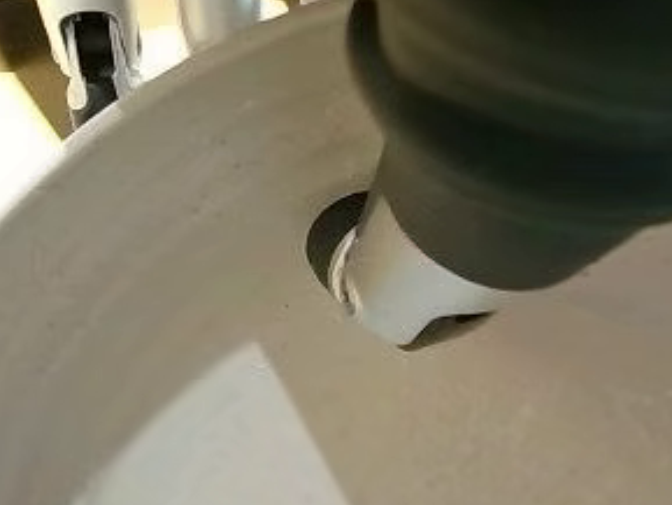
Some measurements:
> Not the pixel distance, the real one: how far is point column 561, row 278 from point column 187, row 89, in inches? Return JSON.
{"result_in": 2.2}
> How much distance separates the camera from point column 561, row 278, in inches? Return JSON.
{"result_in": 3.4}
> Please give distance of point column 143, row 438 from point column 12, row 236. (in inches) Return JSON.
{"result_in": 1.9}
